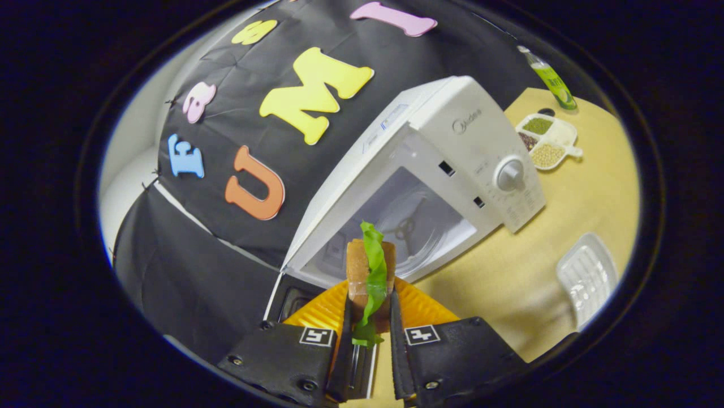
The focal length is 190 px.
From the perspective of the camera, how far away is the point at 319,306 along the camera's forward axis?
9.6cm

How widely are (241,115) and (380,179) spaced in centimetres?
68.5

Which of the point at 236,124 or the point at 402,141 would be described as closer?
the point at 402,141

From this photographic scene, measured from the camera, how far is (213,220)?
71.9 centimetres

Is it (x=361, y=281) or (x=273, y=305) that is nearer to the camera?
(x=361, y=281)

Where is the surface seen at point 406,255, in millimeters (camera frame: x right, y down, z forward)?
(86, 108, 354)

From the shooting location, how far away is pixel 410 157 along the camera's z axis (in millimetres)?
171

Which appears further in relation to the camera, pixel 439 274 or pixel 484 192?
pixel 439 274

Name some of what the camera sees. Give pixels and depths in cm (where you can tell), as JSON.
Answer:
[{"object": "sandwich", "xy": [369, 272], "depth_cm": 11.4}, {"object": "green bottle", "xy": [554, 85]}, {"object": "clear plastic tray", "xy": [588, 277]}]

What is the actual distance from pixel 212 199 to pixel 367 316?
990 mm

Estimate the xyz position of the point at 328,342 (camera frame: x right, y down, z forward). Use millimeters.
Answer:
(-15, 64, 56)

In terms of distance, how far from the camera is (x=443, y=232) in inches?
12.29

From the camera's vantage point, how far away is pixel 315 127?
0.533m

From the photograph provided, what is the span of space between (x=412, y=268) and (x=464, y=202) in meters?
0.187

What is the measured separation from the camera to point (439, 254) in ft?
0.970

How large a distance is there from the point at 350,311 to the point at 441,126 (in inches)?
6.73

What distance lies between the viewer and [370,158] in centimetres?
18.1

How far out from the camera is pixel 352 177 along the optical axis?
19.6cm
